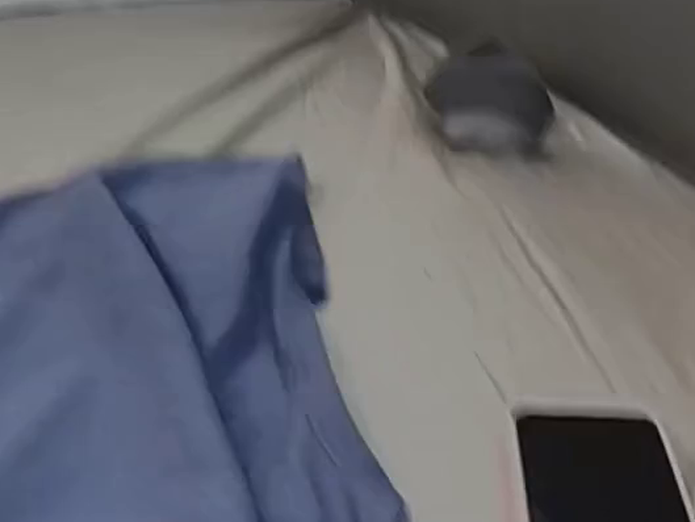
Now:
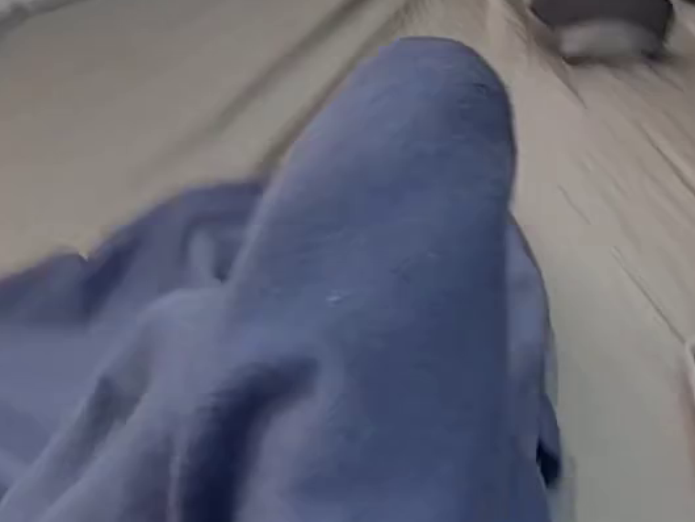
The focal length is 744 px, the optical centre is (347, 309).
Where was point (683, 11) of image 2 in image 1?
[564, 112]
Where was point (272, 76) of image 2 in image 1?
[172, 123]
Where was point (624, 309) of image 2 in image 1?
[457, 371]
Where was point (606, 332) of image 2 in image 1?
[437, 388]
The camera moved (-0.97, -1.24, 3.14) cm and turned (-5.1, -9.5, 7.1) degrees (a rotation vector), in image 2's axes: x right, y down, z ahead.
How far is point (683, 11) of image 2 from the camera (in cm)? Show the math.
In image 1: (564, 112)
Lens distortion: too large to triangulate
Depth ≈ 62.4 cm
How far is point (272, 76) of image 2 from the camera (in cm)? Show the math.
In image 1: (172, 123)
Lens distortion: too large to triangulate
Depth ≈ 64.3 cm
